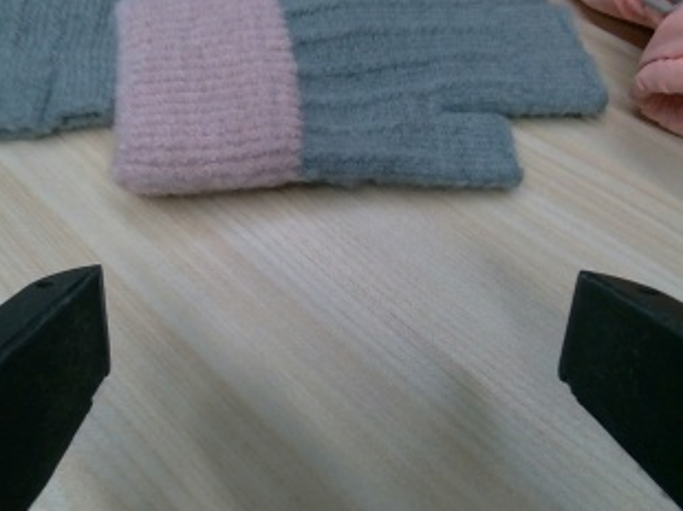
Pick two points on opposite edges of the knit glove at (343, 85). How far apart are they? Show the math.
Physical span ≈ 15.3 cm
Edges: (118, 90), (598, 80)
Span in the image = √((598 − 118)² + (90 − 80)²) = 480 px
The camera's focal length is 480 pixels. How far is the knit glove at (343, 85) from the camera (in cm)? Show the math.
Distance from the camera = focal length × physical span / span in the image = 480 × 15.3 / 480 = 15.3 cm
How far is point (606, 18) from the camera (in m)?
0.174
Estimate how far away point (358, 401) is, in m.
0.116
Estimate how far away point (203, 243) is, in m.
0.137
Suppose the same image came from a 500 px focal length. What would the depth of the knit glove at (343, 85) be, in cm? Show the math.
Distance from the camera = focal length × physical span / span in the image = 500 × 15.3 / 480 = 15.9 cm
